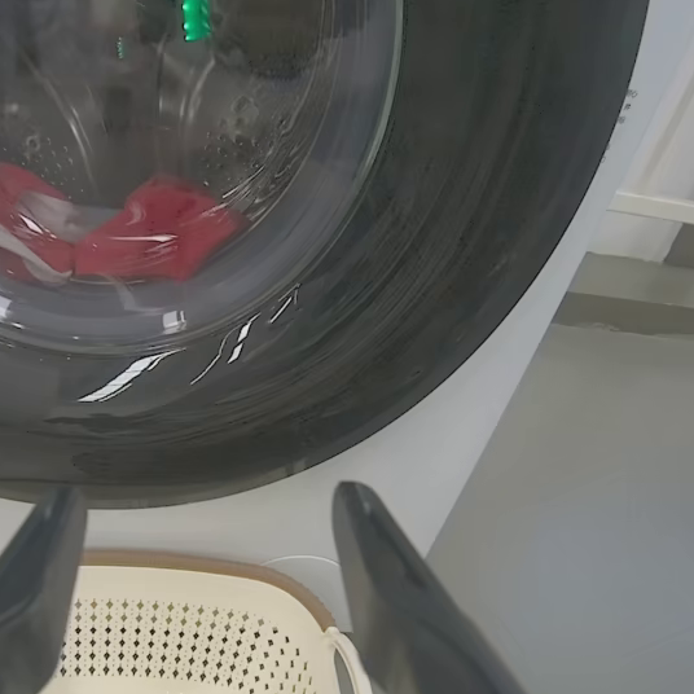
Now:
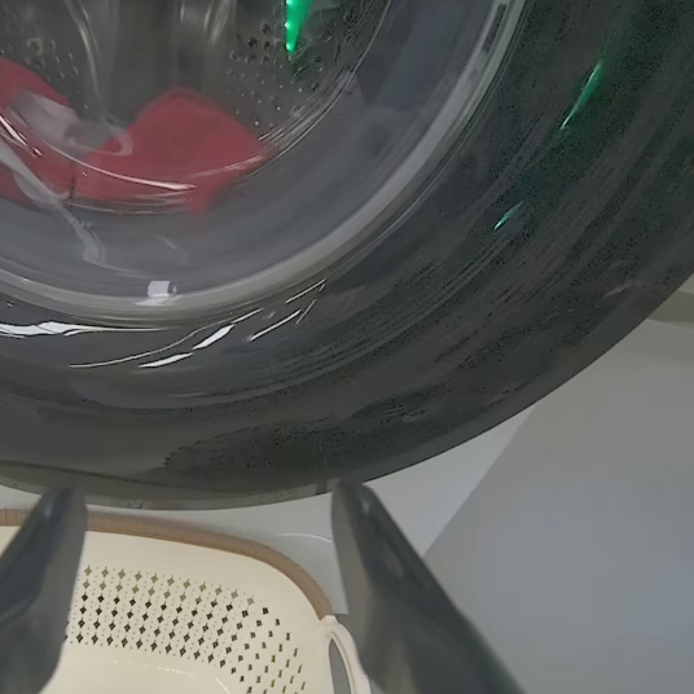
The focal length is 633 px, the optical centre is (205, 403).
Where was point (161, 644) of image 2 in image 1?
[182, 670]
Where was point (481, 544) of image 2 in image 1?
[483, 559]
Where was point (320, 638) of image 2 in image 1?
[325, 649]
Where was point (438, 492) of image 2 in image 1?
[423, 507]
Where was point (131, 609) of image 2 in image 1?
[152, 638]
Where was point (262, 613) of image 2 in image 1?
[272, 632]
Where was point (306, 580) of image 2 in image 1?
[311, 599]
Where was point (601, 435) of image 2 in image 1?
[596, 447]
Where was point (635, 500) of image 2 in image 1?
[633, 507]
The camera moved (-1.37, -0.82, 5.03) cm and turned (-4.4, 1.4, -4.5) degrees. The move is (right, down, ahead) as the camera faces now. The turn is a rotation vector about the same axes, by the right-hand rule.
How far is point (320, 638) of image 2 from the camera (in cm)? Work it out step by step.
Same point in image 1: (325, 649)
Lens distortion: small
Corrected for the turn = (325, 649) rotated by (4.4, -1.4, 4.5) degrees = (289, 601)
Disparity in y = 601 - 638 = -37 px
Pixels from centre = 601 - 403 = 198 px
Depth = (focal length · move down - pixels from centre · move ahead) / disparity = (633 · (-0.82) - 198 · 5.03) / (-37) = (-519.06 - 995.94) / (-37) = -1515 / (-37) = 40.9 cm
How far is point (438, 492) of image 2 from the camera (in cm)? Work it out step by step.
Same point in image 1: (423, 507)
Lens distortion: small
Corrected for the turn = (423, 507) rotated by (4.4, -1.4, 4.5) degrees = (397, 473)
Disparity in x = 397 - 438 = -41 px
Pixels from centre = 397 - 205 = 192 px
Depth = (focal length · move right - pixels from centre · move ahead) / disparity = (633 · (-1.37) - 192 · 5.03) / (-41) = (-867.21 - 965.76) / (-41) = -1832.97 / (-41) = 44.7 cm
